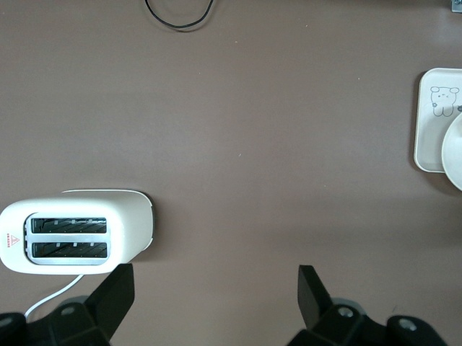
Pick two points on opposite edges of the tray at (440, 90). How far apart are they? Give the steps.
True size ≈ 22.1 cm
Edge pixels: (434, 171), (442, 68)
Apparent size = √((442 - 434)² + (171 - 68)²) = 103 px
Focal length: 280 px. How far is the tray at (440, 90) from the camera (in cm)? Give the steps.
Depth = focal length · true size / apparent size = 280 · 22.1 / 103 = 60.1 cm
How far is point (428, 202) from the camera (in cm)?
60.3
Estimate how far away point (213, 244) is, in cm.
61.2
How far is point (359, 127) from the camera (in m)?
0.604
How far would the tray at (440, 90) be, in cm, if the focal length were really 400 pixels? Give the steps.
Depth = focal length · true size / apparent size = 400 · 22.1 / 103 = 85.8 cm
